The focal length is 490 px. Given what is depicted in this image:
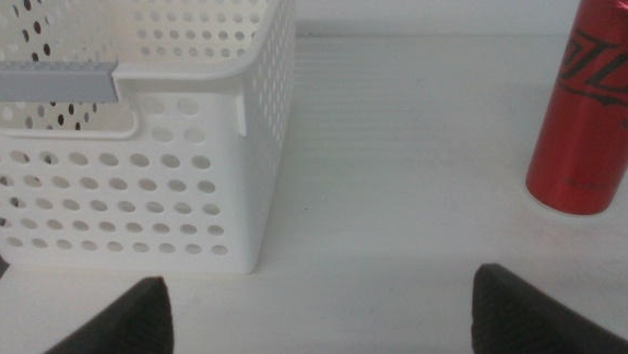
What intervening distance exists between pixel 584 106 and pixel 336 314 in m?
0.183

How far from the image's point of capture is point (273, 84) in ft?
1.029

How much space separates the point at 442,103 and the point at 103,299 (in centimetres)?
33.9

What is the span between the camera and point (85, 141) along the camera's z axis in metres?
0.236

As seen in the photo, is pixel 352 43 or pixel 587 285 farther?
pixel 352 43

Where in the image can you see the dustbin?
(127,126)

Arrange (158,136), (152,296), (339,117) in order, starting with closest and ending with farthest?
(152,296), (158,136), (339,117)

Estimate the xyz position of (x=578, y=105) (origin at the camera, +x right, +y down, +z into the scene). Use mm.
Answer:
(151, -41, 284)

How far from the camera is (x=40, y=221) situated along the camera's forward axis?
0.279 meters

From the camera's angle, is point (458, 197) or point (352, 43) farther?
point (352, 43)

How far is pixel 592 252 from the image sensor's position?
309 mm

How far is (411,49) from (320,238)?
34.0 centimetres

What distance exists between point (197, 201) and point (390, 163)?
185 millimetres

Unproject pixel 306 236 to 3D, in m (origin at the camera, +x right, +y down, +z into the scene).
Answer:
(-0.005, 0.040, 0.330)

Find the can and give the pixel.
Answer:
(595, 104)

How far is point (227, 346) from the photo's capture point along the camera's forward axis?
10.36 inches

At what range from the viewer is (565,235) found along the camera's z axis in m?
0.323

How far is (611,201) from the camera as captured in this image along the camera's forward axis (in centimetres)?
33.0

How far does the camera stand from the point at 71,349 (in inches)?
3.23
